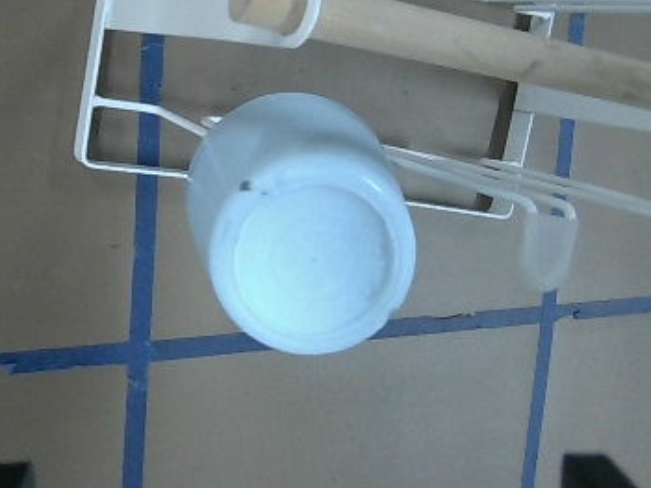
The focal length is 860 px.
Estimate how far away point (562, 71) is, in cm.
23.1
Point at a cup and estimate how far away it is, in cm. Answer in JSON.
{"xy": [295, 206], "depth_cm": 23.1}
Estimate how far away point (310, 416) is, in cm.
42.7
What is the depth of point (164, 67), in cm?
37.0
